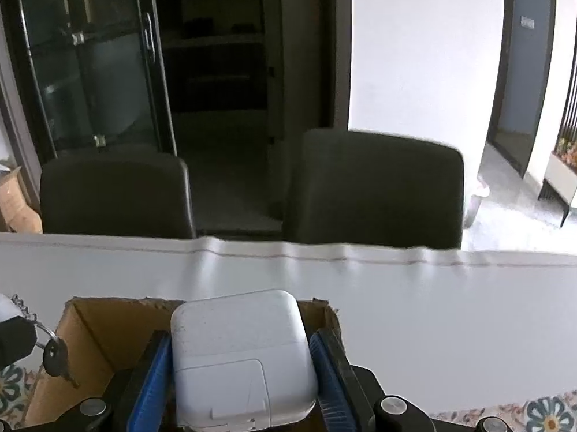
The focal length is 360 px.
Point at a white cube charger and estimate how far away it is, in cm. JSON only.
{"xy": [240, 350], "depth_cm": 10.6}
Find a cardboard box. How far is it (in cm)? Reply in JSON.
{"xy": [105, 333], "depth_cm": 32.0}
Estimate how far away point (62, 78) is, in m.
1.353
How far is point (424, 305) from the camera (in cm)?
45.1
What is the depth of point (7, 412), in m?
0.350
